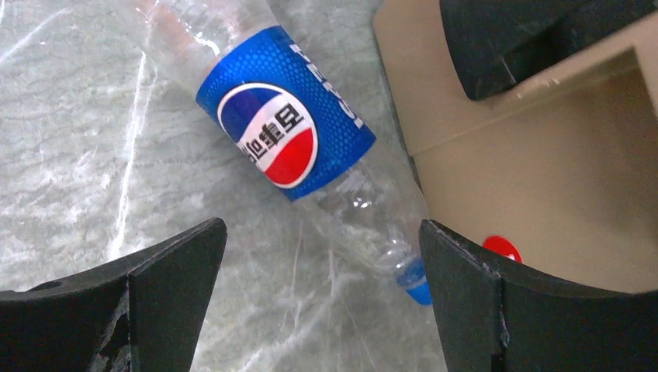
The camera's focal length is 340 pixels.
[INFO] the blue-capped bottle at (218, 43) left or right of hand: left
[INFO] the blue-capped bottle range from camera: 16 cm
